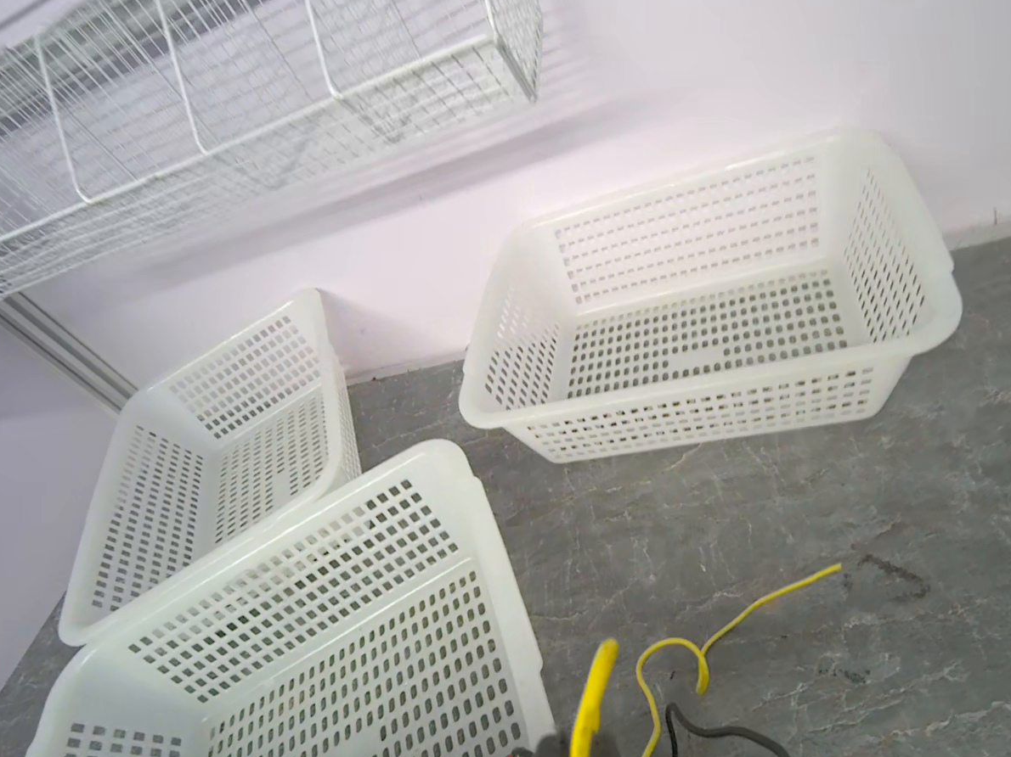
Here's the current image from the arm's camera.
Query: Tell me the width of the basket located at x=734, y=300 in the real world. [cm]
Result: 35.0 cm
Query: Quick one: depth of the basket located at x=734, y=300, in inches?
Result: 22.1 in
